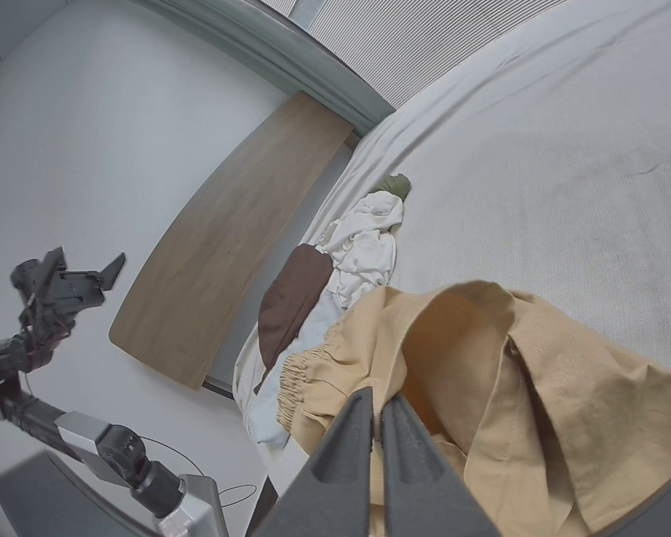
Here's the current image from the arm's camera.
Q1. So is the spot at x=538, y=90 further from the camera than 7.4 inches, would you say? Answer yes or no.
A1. yes

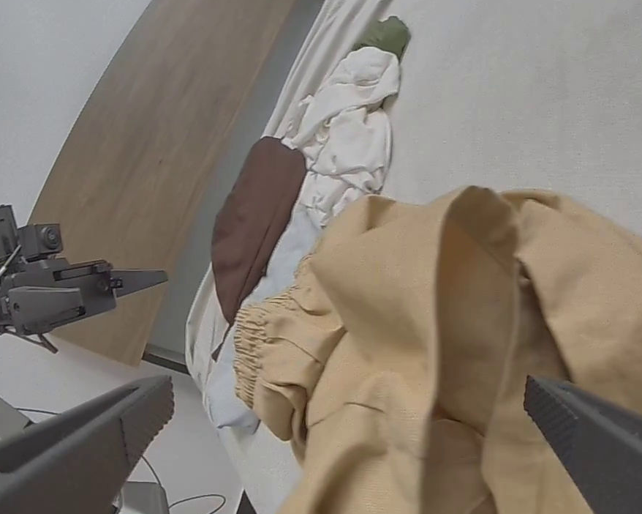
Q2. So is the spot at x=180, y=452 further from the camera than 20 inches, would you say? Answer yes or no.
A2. yes

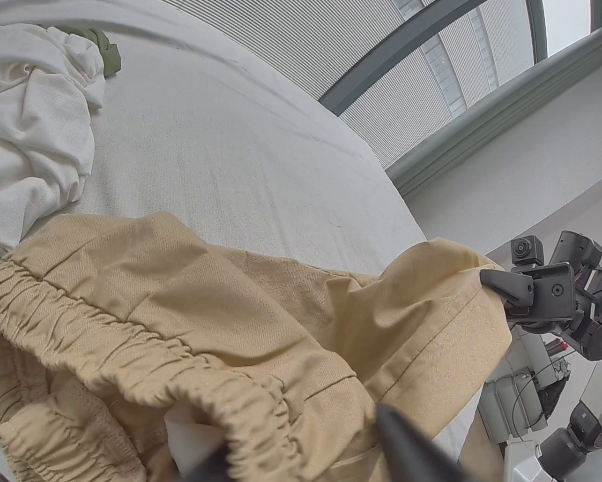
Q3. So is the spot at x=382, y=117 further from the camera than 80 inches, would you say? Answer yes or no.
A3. no

